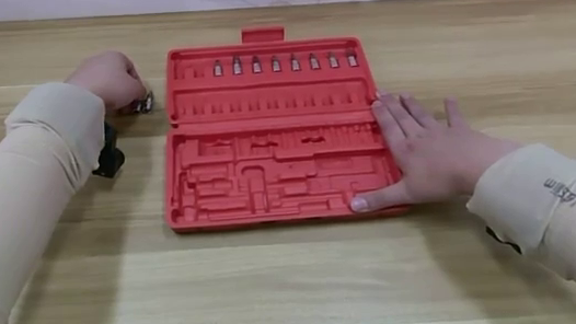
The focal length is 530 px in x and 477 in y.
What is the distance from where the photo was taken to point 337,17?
0.669m

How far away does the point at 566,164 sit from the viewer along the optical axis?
401 millimetres

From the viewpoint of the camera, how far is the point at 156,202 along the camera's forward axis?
1.690 feet

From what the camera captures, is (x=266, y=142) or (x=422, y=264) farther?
(x=266, y=142)

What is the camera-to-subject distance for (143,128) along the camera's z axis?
0.570m

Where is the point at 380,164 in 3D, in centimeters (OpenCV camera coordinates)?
(9.1, 0.2, 54.3)

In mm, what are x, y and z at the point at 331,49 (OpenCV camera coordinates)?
(51, -147, 618)

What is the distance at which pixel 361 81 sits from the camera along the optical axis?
23.39 inches

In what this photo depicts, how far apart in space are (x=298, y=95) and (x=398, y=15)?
205mm

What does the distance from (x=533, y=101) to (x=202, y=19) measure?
409 millimetres

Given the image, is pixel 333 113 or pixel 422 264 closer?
pixel 422 264

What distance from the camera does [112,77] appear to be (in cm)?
48.8

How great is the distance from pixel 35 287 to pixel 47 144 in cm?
15.6

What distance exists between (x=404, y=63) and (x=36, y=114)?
40.4 centimetres

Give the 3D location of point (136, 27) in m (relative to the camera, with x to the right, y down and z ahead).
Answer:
(-0.199, -0.197, 0.673)

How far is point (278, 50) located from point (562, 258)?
14.59 inches

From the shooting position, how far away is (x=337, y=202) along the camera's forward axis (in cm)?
50.5

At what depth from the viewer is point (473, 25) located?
26.26 inches

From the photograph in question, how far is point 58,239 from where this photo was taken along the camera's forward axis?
0.491 meters

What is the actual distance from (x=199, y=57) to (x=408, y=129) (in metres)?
0.251
